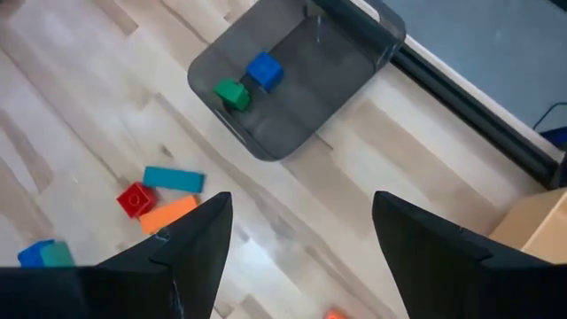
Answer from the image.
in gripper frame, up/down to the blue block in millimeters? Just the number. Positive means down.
-32

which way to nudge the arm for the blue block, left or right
left

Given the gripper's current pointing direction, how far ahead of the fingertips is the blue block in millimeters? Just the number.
264

